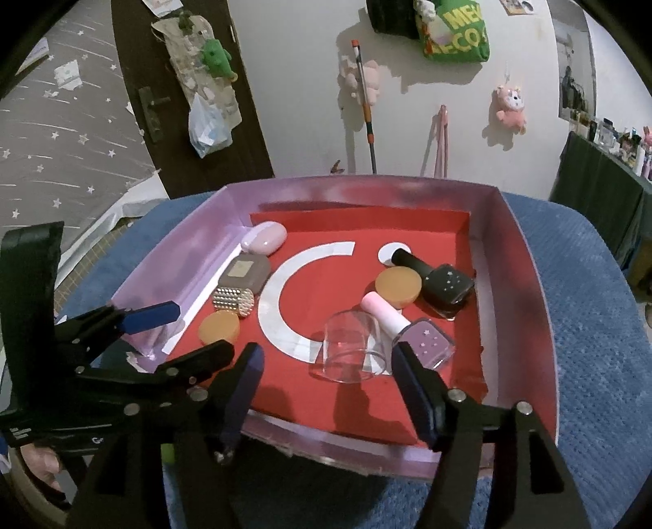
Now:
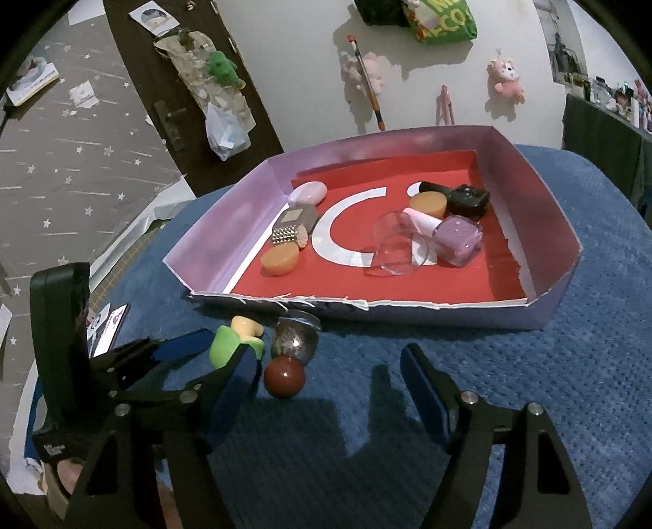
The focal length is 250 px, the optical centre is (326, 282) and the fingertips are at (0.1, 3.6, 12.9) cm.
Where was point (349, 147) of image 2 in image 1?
[322, 184]
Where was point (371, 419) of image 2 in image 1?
out of view
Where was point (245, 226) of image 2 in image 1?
[198, 259]
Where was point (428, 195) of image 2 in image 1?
[401, 274]
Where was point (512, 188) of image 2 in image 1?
[502, 270]
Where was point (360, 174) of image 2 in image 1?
[329, 220]
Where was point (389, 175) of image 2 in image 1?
[362, 226]
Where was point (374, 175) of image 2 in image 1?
[345, 223]
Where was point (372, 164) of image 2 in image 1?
[344, 211]
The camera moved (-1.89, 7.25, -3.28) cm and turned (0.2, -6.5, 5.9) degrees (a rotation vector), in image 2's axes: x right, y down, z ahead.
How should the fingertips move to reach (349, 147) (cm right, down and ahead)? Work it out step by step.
Same point in image 1: (322, 184)
Lens distortion: too large to triangulate
Depth by eye ≈ 28.7 cm
Right of the camera ≈ 2.9 cm
Down from the camera ≈ -17.4 cm
Offset = (right, down, depth) − fingertips = (2.9, -17.4, 28.7) − (0.1, 3.6, 12.9) = (2.8, -21.0, 15.8) cm
Between the fingers? no
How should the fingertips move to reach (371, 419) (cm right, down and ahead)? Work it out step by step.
Same point in image 1: out of view, so can't triangulate
Depth by eye ≈ 12.6 cm
Right of the camera ≈ 2.6 cm
Down from the camera ≈ 7.8 cm
Offset = (right, down, depth) − fingertips = (2.6, 7.8, 12.6) − (0.1, 3.6, 12.9) = (2.5, 4.2, -0.3) cm
Between the fingers? no
